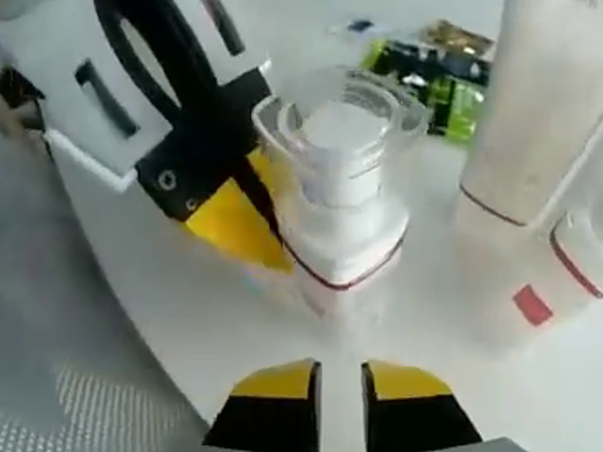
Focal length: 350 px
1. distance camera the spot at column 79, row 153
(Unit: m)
0.081
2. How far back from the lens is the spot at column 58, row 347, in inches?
6.6
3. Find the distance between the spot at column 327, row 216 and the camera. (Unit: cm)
7.9
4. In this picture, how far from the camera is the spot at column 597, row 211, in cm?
6.6
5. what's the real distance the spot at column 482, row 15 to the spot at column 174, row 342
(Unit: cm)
44.7
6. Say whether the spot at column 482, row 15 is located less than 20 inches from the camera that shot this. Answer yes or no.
Yes
